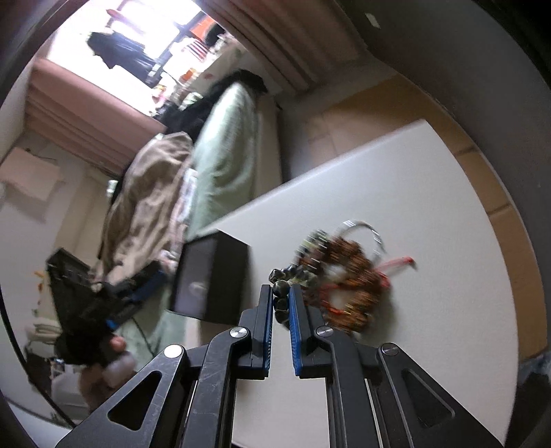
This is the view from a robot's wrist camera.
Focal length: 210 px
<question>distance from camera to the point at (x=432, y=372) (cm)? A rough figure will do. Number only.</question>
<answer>11</answer>
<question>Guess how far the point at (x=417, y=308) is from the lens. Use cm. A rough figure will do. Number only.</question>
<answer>14</answer>
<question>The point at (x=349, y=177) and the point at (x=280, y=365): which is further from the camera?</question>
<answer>point at (x=349, y=177)</answer>
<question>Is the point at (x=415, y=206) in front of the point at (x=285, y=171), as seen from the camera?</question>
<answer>Yes.</answer>
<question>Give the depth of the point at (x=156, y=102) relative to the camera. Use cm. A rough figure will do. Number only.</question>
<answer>183</answer>
